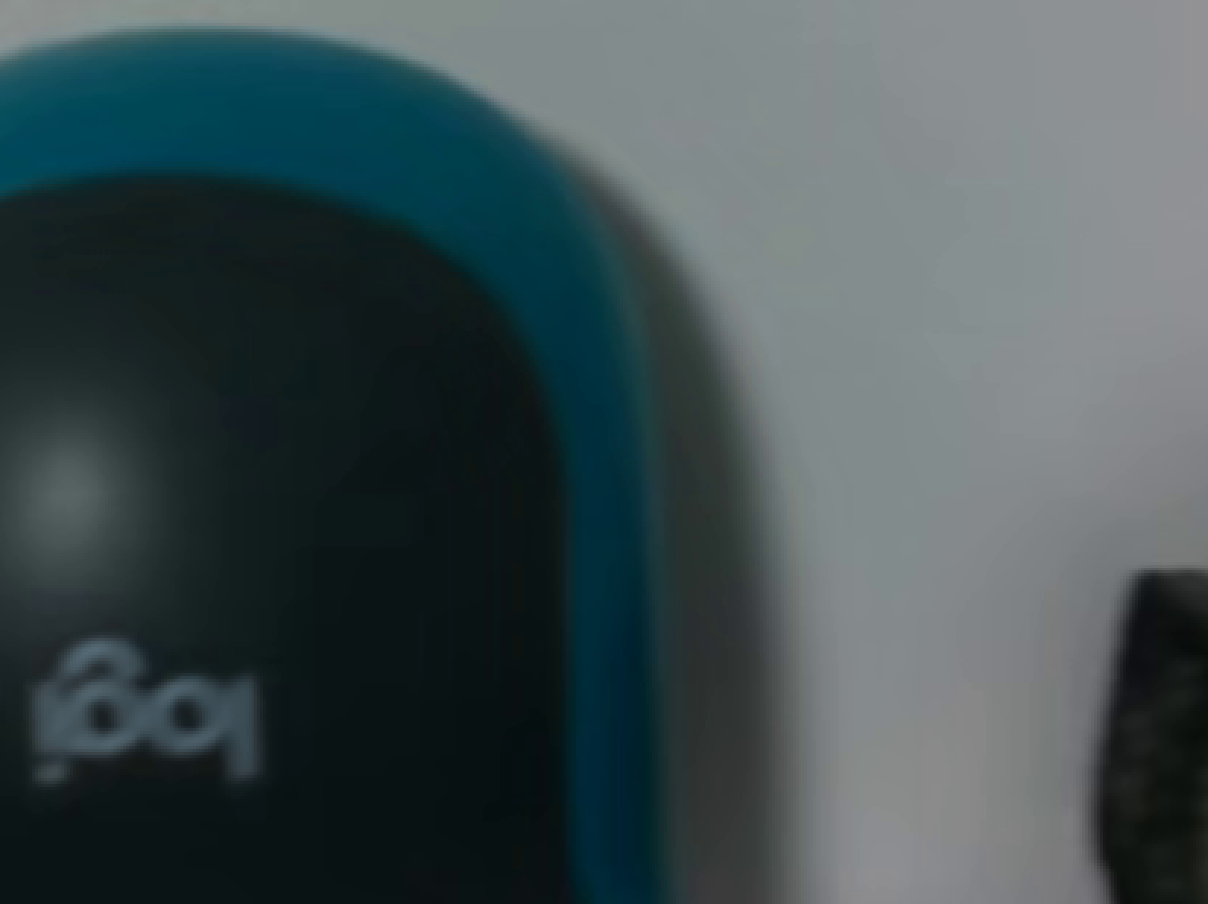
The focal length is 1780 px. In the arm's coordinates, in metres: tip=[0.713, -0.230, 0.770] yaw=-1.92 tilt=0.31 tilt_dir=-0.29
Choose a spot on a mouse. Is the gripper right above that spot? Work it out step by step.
Mouse: at (188, 528)
Going straight down, the gripper lands at: (448, 704)
Error right in the image ~ -0.014 m
Error up in the image ~ 0.020 m
Image right, in the arm's axes = (cos(yaw), sin(yaw)) = (cos(-1.92), sin(-1.92)) = (-0.342, -0.940)
Image up, in the arm's axes = (-sin(yaw), cos(yaw)) = (0.940, -0.342)
Move = error right * image right + error up * image up = -0.014 * (-0.342, -0.940) + 0.020 * (0.940, -0.342) = (0.024, 0.006) m
Target = tip + move = (0.713, -0.230) + (0.024, 0.006) = (0.737, -0.224) m
Distance to move = sqrt(0.024**2 + 0.006**2) = 0.025 m
Lined up (within 0.02 m)? 0.025 >= 0.02, so no
